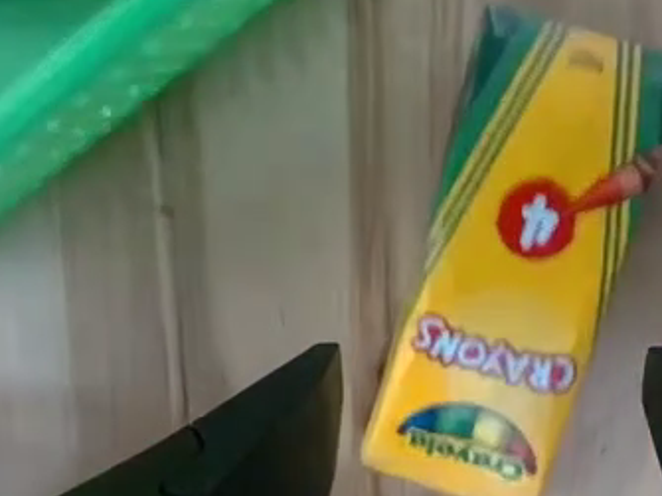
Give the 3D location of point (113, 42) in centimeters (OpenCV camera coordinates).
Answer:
(-2.6, -2.5, 8.5)

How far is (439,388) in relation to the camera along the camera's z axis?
0.413 ft

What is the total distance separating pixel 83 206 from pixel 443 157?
0.269 feet

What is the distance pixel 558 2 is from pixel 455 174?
3.9cm

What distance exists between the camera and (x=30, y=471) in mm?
174

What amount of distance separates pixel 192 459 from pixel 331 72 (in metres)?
0.09

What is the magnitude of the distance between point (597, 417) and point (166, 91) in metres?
0.12

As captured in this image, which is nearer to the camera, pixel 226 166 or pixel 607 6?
pixel 607 6

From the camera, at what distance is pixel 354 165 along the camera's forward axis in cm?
13.6

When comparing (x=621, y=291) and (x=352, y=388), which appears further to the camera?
(x=352, y=388)

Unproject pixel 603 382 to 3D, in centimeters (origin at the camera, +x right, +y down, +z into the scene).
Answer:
(5.9, 2.9, 13.0)

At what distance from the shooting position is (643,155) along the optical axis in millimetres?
108

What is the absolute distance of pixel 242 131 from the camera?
14.1cm

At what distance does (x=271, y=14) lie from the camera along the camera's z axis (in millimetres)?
134

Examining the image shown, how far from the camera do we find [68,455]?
0.559 ft

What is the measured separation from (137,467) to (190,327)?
0.279 feet

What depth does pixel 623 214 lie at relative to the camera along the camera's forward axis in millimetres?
111

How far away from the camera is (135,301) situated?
156mm

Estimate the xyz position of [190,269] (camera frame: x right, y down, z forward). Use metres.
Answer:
(-0.031, 0.005, 0.151)

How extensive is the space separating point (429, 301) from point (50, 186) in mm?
91
